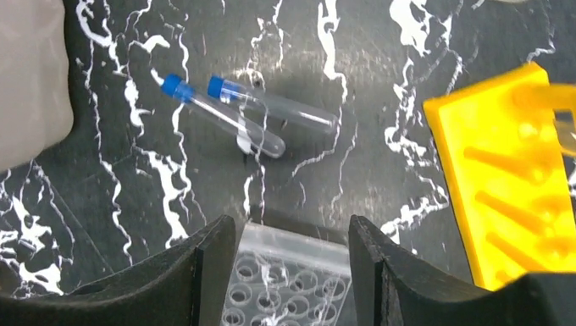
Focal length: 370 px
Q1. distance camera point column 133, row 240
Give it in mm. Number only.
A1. 260

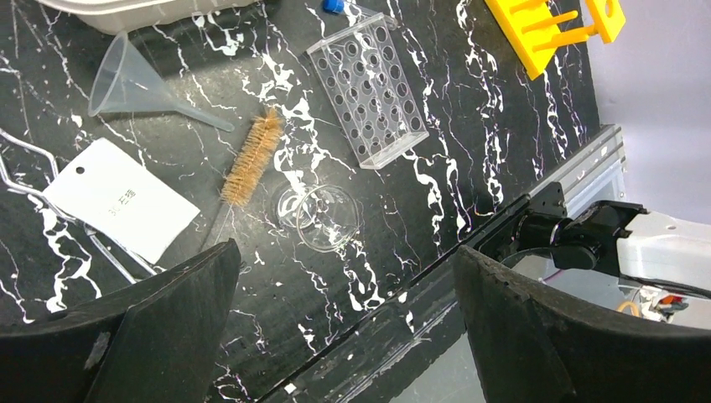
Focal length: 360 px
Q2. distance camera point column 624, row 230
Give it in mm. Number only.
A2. 396

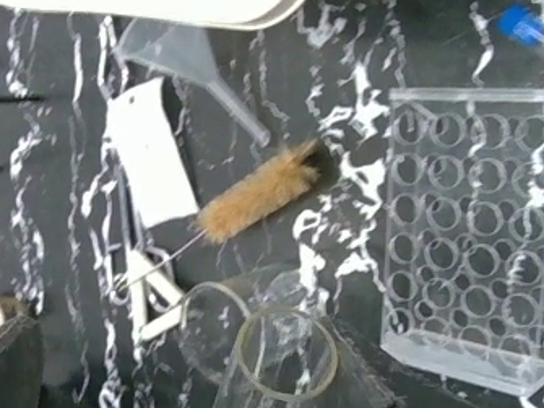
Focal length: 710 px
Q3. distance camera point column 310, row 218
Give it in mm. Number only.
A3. 417

